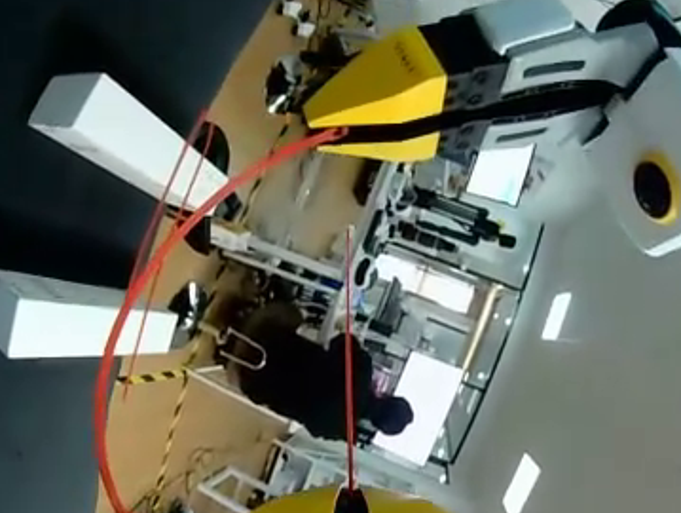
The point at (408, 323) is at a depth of 3.61 m.
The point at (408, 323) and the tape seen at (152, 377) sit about 2.38 m from each other.
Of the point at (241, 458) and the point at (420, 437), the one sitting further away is the point at (241, 458).
